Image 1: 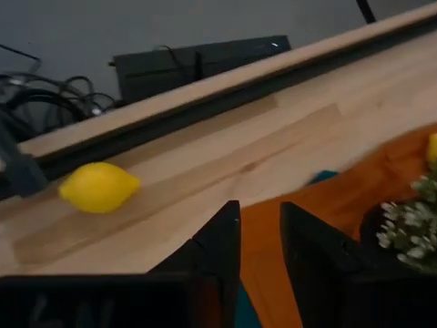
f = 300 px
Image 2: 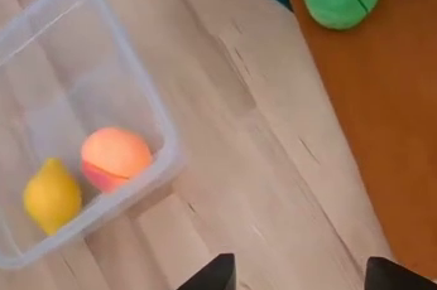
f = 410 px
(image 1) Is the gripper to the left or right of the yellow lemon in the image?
Right.
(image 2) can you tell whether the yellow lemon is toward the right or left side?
Left.
